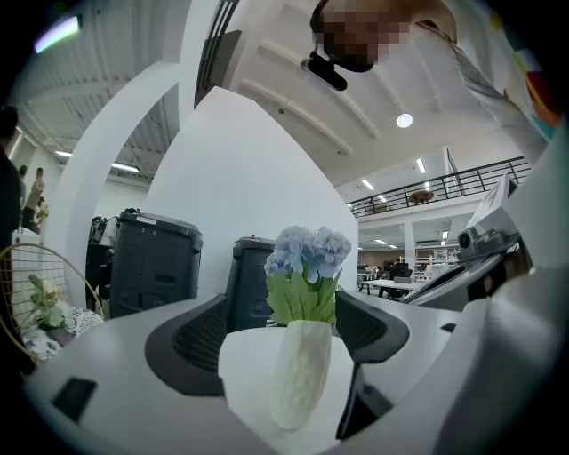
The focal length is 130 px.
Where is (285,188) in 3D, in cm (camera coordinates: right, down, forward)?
(4.0, -64.2, 209.4)

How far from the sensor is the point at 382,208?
4.659 metres

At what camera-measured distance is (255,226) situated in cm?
176.2

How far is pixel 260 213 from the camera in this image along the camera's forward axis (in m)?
1.822

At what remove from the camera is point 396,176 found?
15.967ft

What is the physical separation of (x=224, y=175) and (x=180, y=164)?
0.568 m

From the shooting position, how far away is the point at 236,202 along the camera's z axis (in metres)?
1.659

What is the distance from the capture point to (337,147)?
540.2 centimetres

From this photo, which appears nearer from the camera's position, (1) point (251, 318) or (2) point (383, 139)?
(1) point (251, 318)

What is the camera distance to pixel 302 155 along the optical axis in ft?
7.977

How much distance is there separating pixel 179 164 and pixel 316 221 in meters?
2.240

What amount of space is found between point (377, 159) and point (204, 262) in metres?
6.701

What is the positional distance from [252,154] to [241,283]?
5.866 ft

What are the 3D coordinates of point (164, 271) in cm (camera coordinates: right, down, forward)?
(-68.3, 24.6, 60.8)

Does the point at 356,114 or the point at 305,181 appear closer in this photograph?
the point at 305,181

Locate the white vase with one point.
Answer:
(301, 373)

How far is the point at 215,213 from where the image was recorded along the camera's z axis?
59.36 inches

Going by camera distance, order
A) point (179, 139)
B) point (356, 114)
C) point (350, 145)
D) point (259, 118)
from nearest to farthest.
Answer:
point (179, 139) → point (259, 118) → point (356, 114) → point (350, 145)
